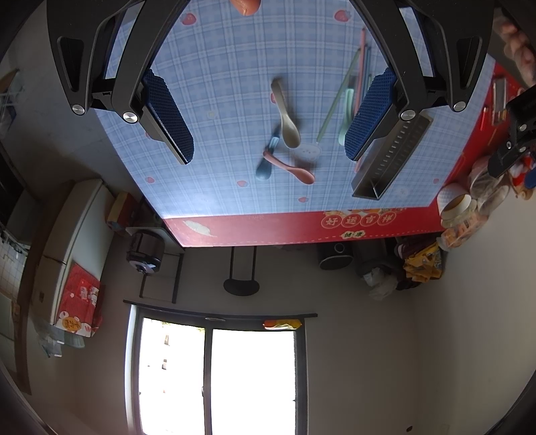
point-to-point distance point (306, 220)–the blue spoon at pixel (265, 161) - 28.5 cm
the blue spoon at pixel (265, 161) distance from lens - 47.1 cm
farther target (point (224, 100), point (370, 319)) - point (370, 319)
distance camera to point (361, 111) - 9.0 cm
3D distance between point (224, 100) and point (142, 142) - 23.4 cm
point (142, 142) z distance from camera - 41.0 cm
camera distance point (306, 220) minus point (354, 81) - 36.8 cm
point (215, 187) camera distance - 54.9 cm
